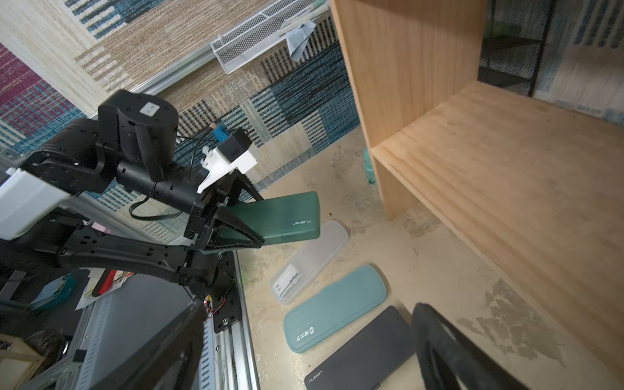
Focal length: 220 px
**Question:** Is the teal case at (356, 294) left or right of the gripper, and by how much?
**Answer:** Right 9.3 cm

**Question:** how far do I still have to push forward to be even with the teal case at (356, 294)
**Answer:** About 24.7 cm

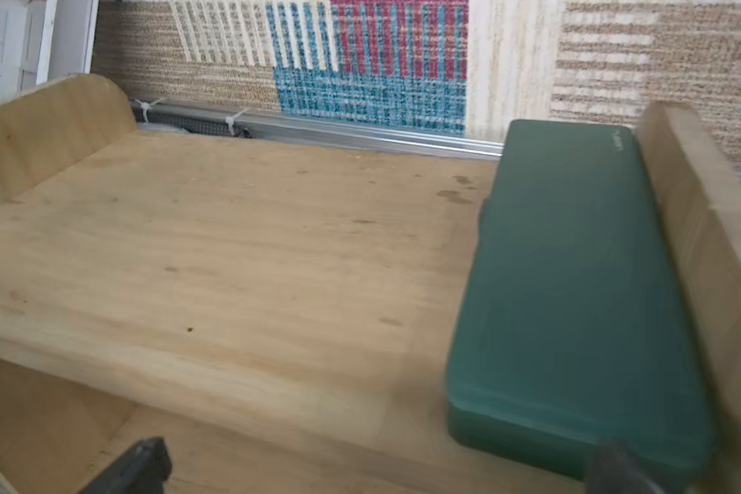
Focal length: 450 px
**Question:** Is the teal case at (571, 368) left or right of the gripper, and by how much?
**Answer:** Right 5.7 cm

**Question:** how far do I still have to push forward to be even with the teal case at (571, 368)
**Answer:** About 3.8 cm

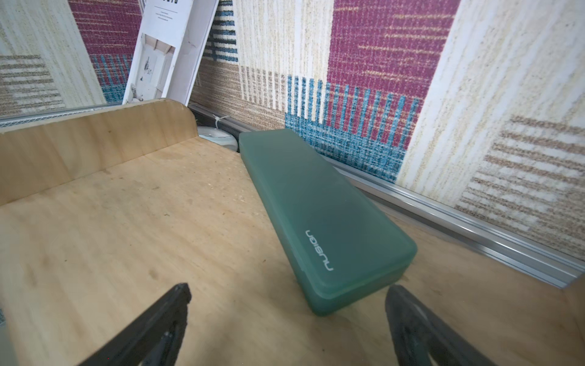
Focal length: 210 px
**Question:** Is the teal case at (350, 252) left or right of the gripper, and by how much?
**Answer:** Right 3.5 cm

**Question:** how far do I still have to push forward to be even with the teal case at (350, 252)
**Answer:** About 2.8 cm

